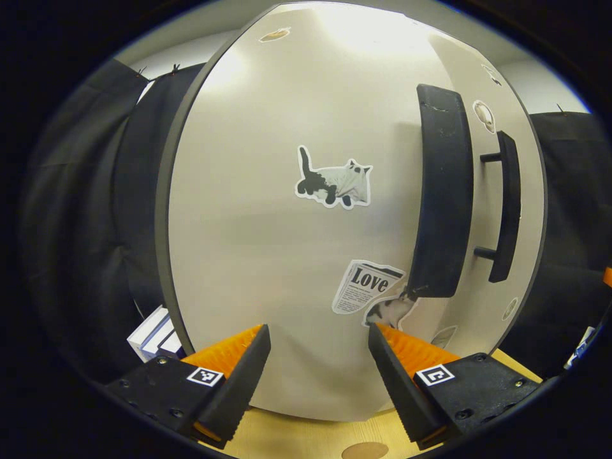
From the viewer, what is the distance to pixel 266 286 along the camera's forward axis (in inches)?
6.37

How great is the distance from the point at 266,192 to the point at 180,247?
10.1 centimetres

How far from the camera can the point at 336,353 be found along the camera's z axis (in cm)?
16.7

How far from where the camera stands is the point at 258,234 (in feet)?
0.515

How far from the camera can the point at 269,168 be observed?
0.151m

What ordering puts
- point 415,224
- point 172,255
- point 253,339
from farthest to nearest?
1. point 172,255
2. point 415,224
3. point 253,339

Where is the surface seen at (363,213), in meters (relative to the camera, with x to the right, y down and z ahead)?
(0.043, -0.014, 0.149)

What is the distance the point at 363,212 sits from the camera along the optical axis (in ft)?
0.489

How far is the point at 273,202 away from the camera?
15.3 centimetres

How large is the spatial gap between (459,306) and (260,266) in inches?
8.20

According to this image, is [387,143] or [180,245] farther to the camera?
[180,245]

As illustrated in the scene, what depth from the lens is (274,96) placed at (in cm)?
14.3

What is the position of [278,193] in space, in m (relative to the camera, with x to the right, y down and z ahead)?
(-0.021, -0.031, 0.152)

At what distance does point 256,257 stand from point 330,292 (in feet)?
0.223

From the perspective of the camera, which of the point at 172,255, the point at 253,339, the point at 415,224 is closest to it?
the point at 253,339

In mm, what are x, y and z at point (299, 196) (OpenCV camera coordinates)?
(-5, -29, 151)

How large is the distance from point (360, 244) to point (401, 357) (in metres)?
0.098

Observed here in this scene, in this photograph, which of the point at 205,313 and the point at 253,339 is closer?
the point at 253,339

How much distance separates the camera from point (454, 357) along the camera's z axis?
0.072 m

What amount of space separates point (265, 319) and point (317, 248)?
0.292ft

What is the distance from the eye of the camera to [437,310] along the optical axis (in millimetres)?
157

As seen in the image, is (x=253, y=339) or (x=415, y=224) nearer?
(x=253, y=339)

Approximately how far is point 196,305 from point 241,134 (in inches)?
7.28
